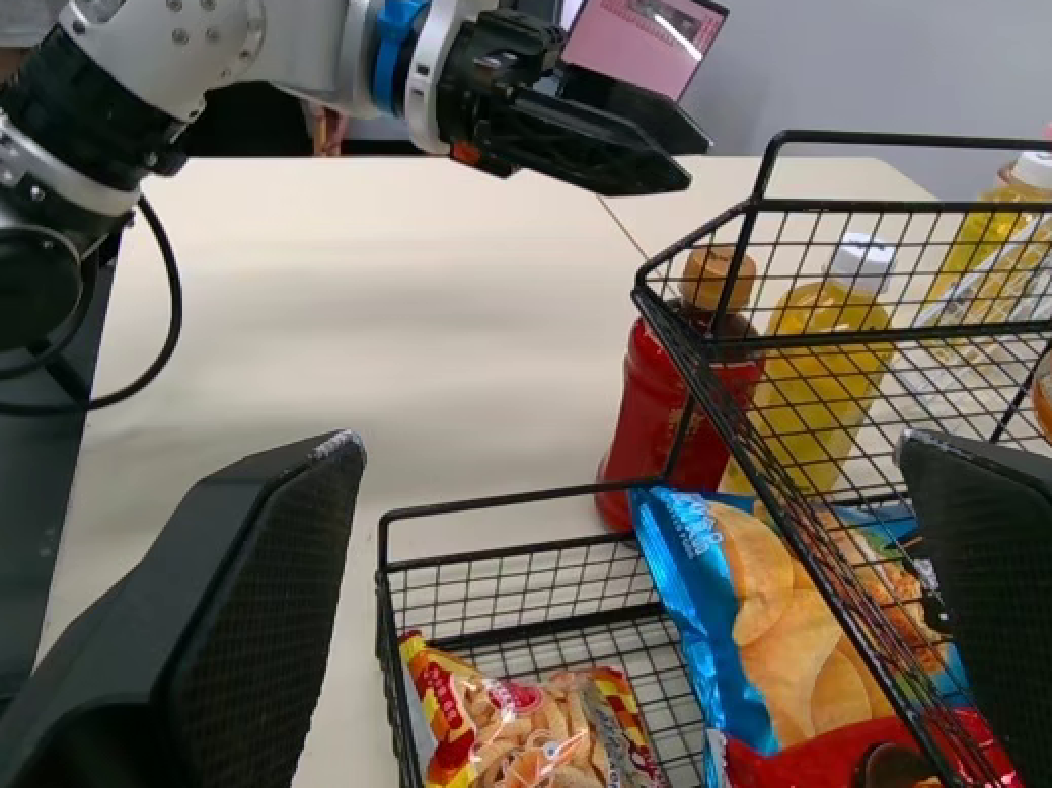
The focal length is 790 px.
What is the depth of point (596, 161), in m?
0.304
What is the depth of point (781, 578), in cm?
27.9
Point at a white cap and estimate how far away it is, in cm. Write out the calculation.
Pixel: (862, 262)
Edge pixels: (836, 250), (889, 274)
Size in the image = √((889 - 836)² + (274 - 250)²) = 58 px
True size ≈ 2.5 cm
Depth = focal length · true size / size in the image = 790 · 2.5 / 58 = 34.1 cm
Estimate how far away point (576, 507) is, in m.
0.405
